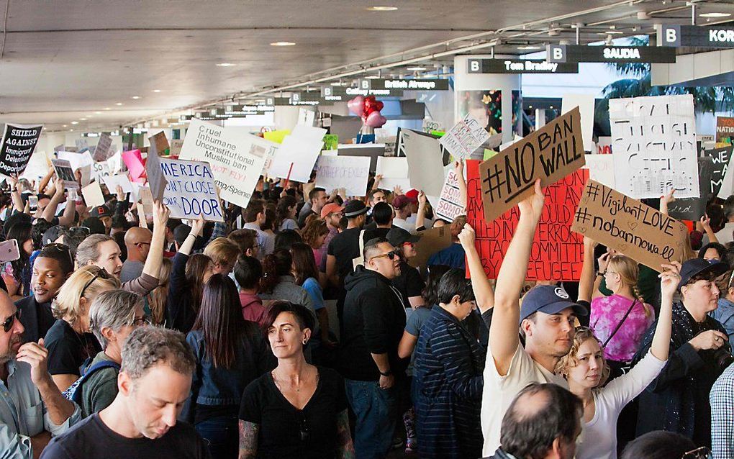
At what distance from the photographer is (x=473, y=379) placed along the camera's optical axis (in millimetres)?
5555

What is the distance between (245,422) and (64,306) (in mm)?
1244

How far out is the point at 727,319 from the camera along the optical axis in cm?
643

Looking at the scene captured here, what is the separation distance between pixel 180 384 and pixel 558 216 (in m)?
3.24

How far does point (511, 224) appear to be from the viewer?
545cm

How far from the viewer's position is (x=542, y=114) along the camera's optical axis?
79.3ft

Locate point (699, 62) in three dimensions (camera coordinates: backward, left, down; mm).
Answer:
(-28328, -9972, -4991)

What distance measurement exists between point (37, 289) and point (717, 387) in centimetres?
449

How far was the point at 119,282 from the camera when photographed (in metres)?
5.59

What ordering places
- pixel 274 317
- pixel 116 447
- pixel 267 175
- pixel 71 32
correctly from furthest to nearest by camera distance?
pixel 267 175
pixel 71 32
pixel 274 317
pixel 116 447

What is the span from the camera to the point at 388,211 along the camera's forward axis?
9977 millimetres

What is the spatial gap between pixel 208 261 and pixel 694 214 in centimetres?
554

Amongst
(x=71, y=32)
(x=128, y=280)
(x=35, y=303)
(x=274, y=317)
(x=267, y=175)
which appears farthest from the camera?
(x=267, y=175)

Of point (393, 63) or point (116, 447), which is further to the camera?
point (393, 63)

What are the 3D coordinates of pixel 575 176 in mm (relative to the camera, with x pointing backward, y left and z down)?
(-5875, -1294, -329)

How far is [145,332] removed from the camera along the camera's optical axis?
3359 mm

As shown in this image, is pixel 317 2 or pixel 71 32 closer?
pixel 317 2

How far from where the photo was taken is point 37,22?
15508 millimetres

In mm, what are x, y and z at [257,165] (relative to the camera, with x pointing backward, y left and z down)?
(-10094, 1172, -680)

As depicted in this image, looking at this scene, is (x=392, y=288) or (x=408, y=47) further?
(x=408, y=47)

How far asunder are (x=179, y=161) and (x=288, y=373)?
437 cm

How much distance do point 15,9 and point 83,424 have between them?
39.6ft

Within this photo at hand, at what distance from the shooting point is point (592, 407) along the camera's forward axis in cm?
440
